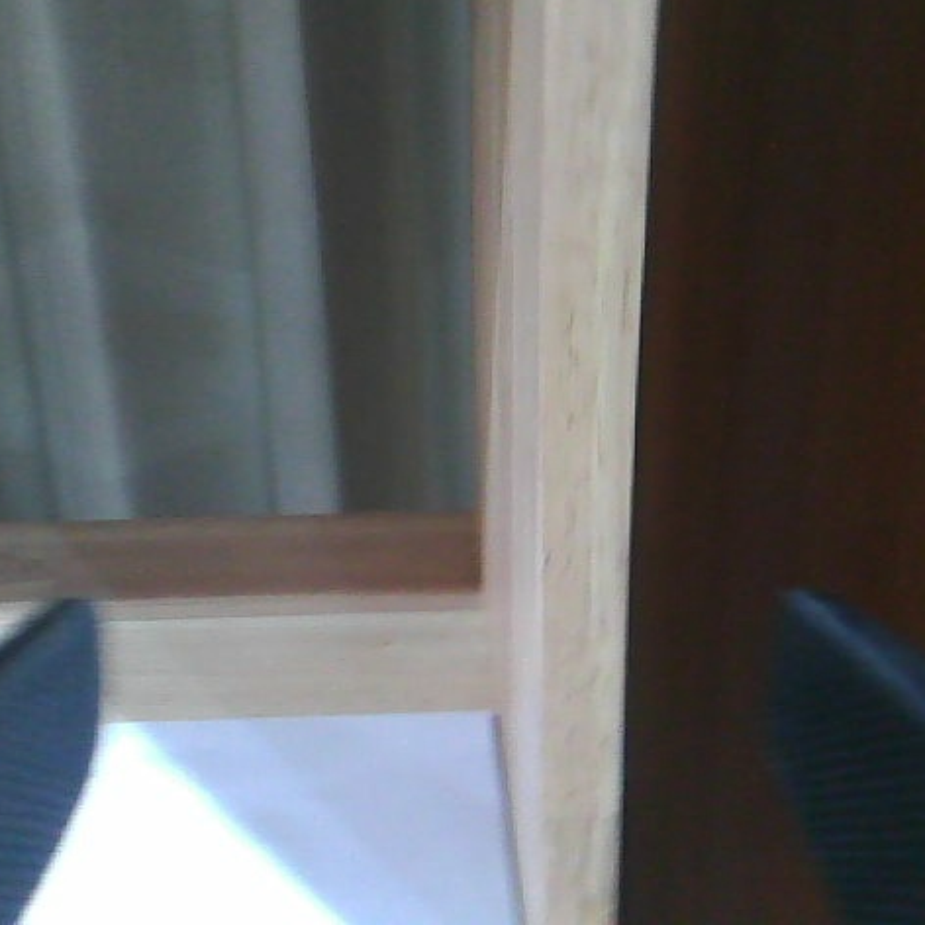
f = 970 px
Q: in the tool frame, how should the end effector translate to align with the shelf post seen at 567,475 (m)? right 0.021 m / up 0.007 m
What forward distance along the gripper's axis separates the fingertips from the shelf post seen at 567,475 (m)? 0.042 m
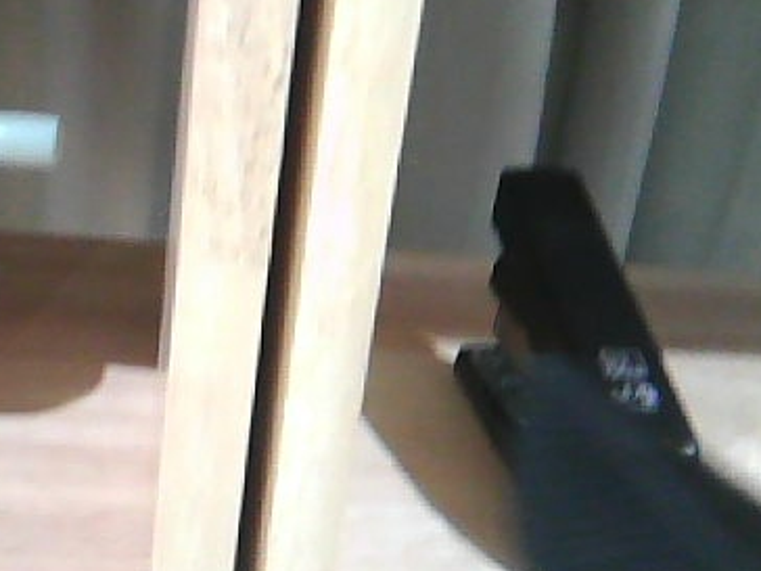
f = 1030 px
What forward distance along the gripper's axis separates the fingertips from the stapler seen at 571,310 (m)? 0.203 m
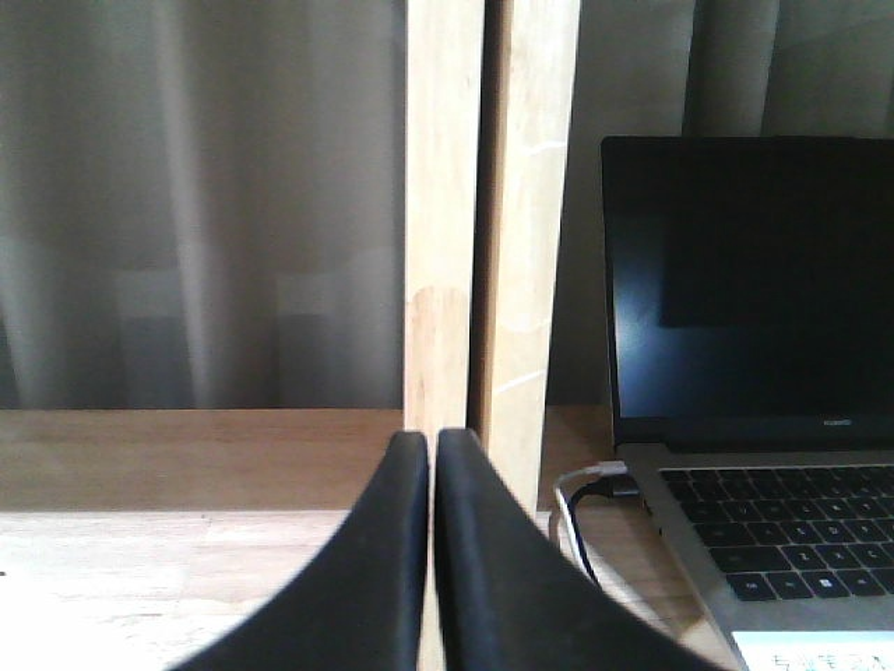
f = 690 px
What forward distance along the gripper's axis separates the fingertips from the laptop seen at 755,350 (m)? 0.314 m
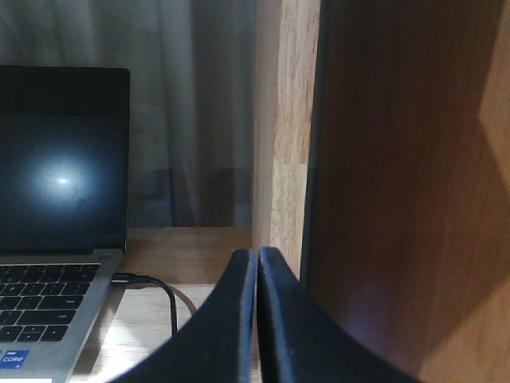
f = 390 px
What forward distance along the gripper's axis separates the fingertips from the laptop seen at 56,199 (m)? 0.332 m
